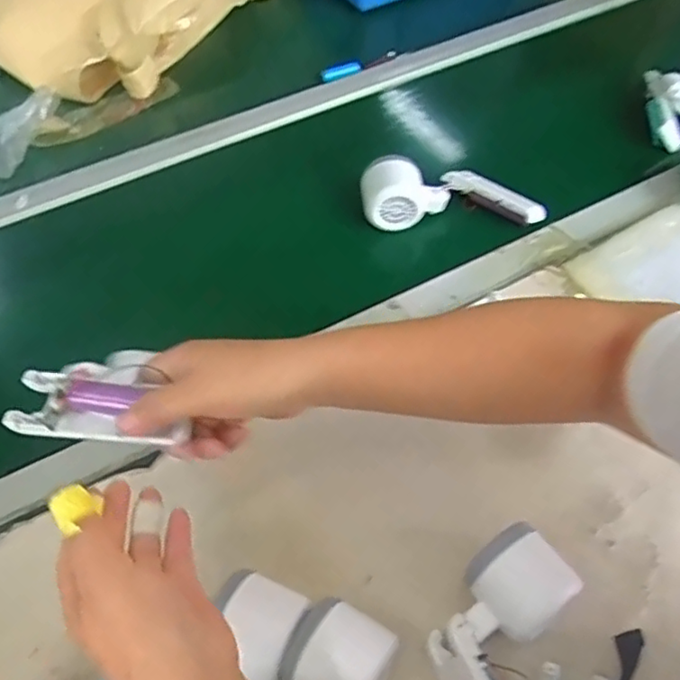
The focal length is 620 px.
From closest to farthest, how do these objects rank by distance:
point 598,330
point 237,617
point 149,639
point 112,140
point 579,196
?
point 149,639 < point 598,330 < point 237,617 < point 112,140 < point 579,196

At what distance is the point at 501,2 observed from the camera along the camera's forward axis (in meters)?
1.004

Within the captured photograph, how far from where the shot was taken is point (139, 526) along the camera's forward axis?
1.235 ft

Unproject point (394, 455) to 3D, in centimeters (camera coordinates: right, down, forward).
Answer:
(4.5, 9.4, 50.4)

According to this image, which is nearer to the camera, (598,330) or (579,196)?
(598,330)

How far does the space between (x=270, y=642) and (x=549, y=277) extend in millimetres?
392

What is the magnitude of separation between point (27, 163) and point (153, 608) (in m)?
0.639

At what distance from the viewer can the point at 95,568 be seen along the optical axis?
283mm

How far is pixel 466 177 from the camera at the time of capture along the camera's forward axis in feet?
2.048

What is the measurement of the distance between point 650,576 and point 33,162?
0.762 m

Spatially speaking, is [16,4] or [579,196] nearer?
[16,4]

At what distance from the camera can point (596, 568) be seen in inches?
17.05

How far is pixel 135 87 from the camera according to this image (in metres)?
0.776

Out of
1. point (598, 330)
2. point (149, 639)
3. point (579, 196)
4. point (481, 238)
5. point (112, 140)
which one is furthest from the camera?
point (579, 196)

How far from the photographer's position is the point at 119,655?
0.269m

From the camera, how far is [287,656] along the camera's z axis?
1.267ft

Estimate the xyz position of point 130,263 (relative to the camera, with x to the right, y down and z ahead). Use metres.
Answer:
(-0.228, -0.083, 0.682)

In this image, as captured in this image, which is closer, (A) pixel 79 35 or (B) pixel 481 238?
(B) pixel 481 238

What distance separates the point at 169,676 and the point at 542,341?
25.5cm

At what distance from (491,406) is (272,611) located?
19.1 centimetres

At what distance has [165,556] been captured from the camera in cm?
36.1

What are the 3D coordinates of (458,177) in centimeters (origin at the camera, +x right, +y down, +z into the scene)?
(12.0, -16.4, 62.3)

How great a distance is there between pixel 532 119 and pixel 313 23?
366mm
